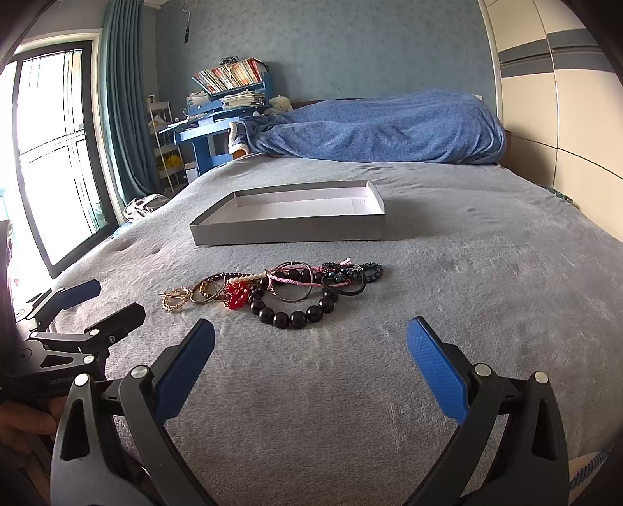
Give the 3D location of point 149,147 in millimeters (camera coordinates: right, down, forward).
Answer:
(-1455, -989, 1673)

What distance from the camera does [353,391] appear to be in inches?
5.35

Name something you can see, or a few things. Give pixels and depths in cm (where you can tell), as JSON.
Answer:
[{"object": "black bead bracelet", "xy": [296, 315]}, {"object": "gold bracelet", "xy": [176, 299]}, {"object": "empty grey box", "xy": [288, 232], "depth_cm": 32.2}, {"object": "window", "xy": [50, 156]}]

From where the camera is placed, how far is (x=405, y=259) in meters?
0.27

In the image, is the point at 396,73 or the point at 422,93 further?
the point at 396,73

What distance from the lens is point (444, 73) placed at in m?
1.24

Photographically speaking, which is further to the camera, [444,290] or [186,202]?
[186,202]

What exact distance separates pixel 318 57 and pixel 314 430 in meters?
2.10

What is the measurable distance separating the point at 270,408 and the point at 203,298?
0.15m

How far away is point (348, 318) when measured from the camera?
0.20 metres

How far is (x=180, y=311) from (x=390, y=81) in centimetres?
198.9

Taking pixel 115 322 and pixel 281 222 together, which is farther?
pixel 281 222

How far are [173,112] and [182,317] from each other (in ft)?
8.07

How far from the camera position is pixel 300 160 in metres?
1.03

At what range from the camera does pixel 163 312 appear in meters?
0.22

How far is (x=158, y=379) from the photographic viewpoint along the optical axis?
0.201ft

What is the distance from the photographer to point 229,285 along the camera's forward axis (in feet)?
0.80

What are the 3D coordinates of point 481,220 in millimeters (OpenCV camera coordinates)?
(311, -63, 345)
